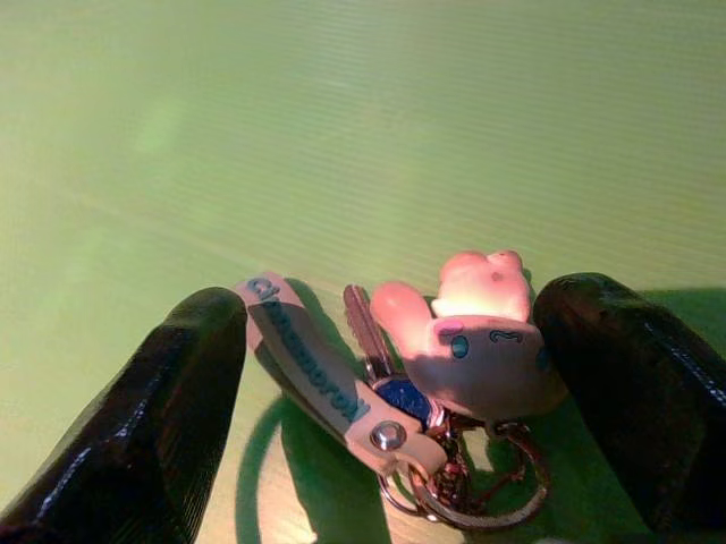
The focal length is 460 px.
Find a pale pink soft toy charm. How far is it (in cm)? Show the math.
Position in the image: (474, 357)
Edge pixels: (441, 272), (494, 423)
Size in pixels = √((494 − 441)² + (423 − 272)²) = 160 px
Real size ≈ 3.6 cm
Depth = focal length × real size ÷ size in pixels = 460 × 3.6 ÷ 160 = 10.3 cm
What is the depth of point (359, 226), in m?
0.135
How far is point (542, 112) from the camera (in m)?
0.135
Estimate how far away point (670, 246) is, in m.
0.114
